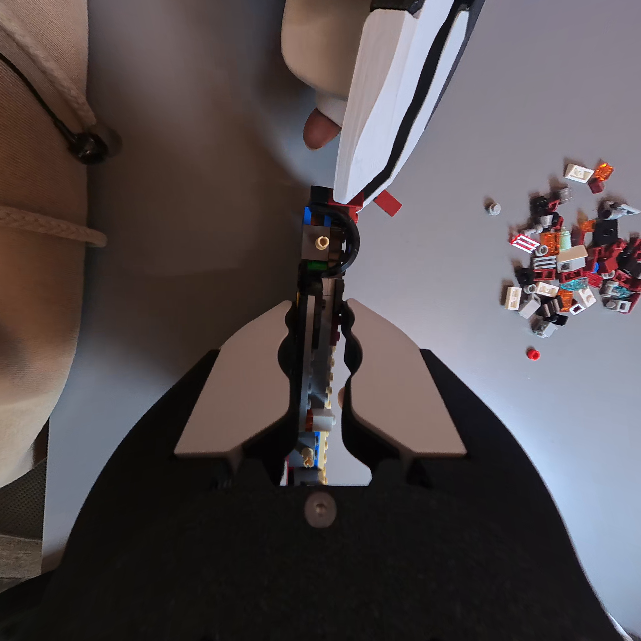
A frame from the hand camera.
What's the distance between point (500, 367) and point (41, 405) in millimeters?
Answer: 302 millimetres.
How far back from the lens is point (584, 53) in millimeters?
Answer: 173 millimetres.
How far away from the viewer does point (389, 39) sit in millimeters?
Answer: 81 millimetres.
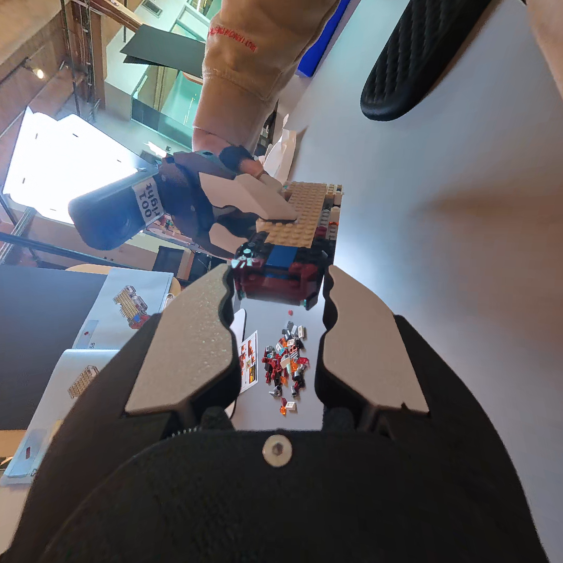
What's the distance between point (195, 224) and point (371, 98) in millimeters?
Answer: 282 millimetres.
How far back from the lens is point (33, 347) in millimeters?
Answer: 400 millimetres.
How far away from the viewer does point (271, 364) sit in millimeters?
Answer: 376 millimetres.
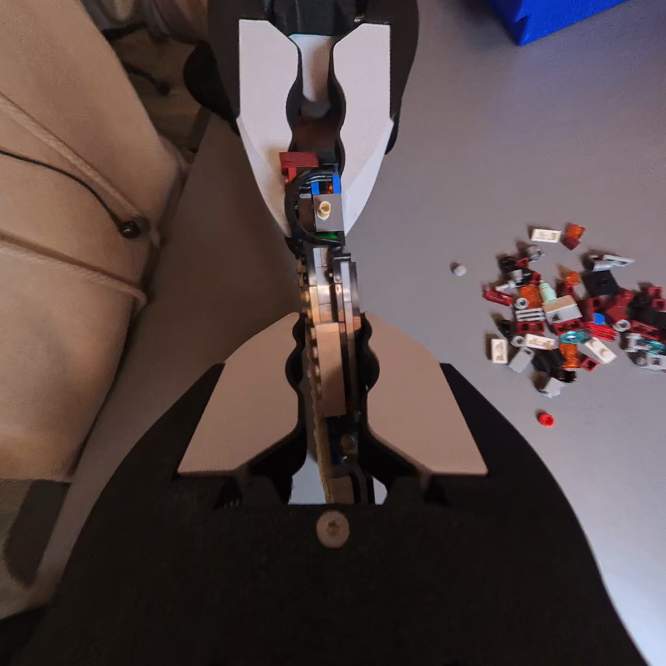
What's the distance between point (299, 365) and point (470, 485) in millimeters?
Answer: 64 millimetres.
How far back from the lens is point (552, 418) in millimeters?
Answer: 176 millimetres.
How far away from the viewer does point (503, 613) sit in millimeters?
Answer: 40 millimetres.
